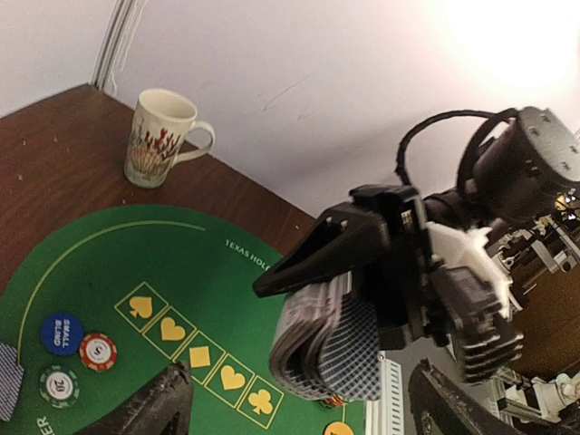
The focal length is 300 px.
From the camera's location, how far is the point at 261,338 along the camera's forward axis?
0.385 meters

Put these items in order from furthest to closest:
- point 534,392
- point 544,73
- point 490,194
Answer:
point 534,392 → point 544,73 → point 490,194

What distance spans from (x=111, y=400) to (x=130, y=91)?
0.667m

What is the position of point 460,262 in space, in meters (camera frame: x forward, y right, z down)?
(0.134, 0.079, 0.017)

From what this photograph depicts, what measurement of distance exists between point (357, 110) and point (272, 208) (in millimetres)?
268

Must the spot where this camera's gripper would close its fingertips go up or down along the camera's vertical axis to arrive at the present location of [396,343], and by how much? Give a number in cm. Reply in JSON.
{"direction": "down", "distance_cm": 1.9}

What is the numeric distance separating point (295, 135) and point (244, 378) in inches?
19.14

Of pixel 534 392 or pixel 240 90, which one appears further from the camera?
pixel 534 392

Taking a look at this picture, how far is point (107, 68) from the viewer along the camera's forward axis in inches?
22.16

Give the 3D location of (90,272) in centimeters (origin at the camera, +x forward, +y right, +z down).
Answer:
(30.4, -24.9, 5.4)

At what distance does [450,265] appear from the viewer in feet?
0.476

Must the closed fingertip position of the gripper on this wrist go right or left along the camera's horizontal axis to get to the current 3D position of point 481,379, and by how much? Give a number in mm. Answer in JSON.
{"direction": "right", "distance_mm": 69}

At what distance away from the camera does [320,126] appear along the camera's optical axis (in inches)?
24.20

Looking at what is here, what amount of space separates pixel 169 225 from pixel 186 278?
94 millimetres

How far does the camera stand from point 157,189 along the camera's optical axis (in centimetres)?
46.1

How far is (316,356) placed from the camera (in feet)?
0.402

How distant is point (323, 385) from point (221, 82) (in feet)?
2.043

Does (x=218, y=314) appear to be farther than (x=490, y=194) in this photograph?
Yes

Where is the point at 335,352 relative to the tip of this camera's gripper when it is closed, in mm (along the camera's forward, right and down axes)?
(37, 16, 5)

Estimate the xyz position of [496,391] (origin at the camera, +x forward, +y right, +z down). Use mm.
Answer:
(590, 505, 422)

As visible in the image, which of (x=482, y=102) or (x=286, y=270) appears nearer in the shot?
(x=286, y=270)

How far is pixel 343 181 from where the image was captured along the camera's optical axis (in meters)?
0.676

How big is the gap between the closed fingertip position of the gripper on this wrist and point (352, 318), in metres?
0.071

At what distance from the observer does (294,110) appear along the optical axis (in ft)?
1.978

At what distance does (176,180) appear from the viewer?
1.650 feet

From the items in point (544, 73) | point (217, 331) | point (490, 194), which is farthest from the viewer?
point (544, 73)

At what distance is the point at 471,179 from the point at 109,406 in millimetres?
370
